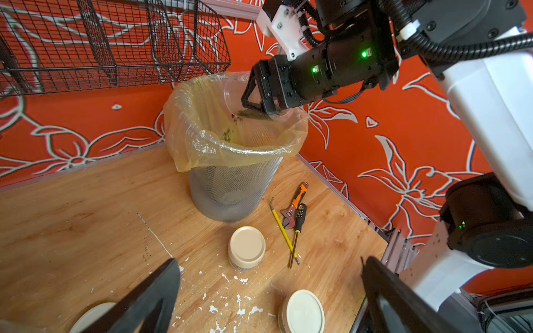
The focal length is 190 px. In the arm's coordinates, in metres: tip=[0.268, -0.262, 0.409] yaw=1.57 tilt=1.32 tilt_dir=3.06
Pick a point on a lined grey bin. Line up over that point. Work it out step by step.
Lined grey bin: pixel (231, 190)
Going straight down, the gripper lands: below the picture
Offset right in the picture ~ -0.016 m
Offset up in the picture ~ 0.238 m
Picture right, in the arm's axes = (cos(yaw), sin(yaw)) = (cos(1.57), sin(1.57)) = (0.001, 1.000)
Picture up, in the arm's axes = (-sin(yaw), cos(yaw)) = (-1.000, 0.001)
Move = offset right * picture right + offset up * picture up = -0.016 * (0.001, 1.000) + 0.238 * (-1.000, 0.001) = (-0.238, -0.016) m
Target = tip + move = (0.268, -0.262) + (-0.238, -0.016) = (0.030, -0.278) m
Distance to move = sqrt((-0.238)**2 + (-0.016)**2) = 0.239 m
Lined up to begin with (within 0.02 m)? 0.239 >= 0.02, so no
